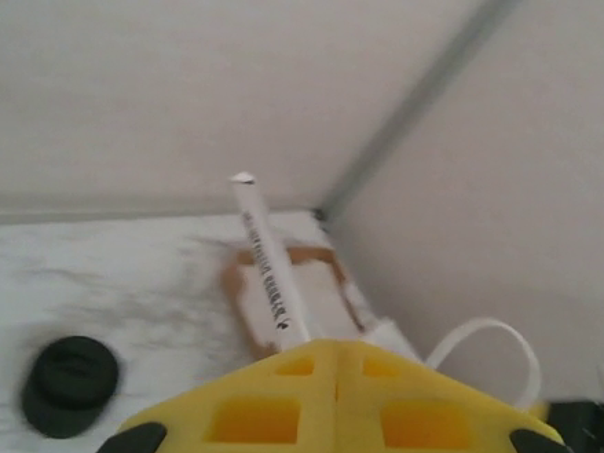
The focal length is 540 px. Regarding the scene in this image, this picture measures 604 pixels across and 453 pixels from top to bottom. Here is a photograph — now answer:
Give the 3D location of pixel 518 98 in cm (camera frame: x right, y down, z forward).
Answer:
(34.1, -20.2, 82.1)

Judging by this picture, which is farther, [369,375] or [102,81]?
[102,81]

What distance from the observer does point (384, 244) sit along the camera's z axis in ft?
3.384

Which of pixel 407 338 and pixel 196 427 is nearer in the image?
pixel 196 427

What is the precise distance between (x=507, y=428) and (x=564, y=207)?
2.651 ft

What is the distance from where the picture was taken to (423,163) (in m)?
0.957

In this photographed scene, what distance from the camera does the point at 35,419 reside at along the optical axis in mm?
545

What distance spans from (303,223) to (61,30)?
0.580m

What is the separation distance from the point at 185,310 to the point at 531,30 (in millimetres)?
661

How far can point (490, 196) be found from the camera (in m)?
0.866

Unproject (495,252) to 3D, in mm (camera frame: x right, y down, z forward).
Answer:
(318, 43, 866)

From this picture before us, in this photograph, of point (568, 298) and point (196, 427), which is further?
point (568, 298)

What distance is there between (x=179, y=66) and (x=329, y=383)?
624mm

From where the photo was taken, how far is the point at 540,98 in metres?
0.795

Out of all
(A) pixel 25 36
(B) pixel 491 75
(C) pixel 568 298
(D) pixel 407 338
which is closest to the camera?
(A) pixel 25 36

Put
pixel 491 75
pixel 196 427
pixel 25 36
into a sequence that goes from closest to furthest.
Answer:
pixel 196 427
pixel 25 36
pixel 491 75

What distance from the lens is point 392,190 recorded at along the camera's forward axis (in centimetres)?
101.0

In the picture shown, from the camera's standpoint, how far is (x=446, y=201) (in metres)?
0.927

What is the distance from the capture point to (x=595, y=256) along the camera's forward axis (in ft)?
2.473

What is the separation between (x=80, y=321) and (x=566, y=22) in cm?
77.8

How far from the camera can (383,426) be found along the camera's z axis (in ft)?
0.229

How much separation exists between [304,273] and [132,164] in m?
0.324

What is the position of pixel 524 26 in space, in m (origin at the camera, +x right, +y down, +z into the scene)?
(0.347, -0.310, 0.802)
